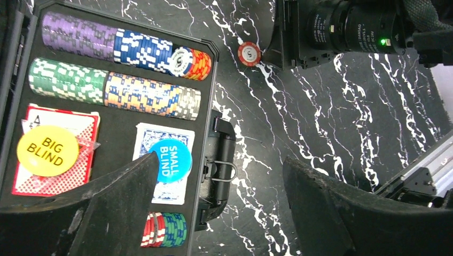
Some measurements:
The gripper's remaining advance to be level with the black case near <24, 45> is 137 mm.
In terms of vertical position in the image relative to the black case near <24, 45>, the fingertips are further down.
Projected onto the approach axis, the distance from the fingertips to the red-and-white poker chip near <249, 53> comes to 251 mm.
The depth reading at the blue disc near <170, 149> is 259 mm.
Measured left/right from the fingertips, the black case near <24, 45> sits 203 mm left.
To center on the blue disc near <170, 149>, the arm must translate left.
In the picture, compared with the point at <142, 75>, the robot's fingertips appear lower.
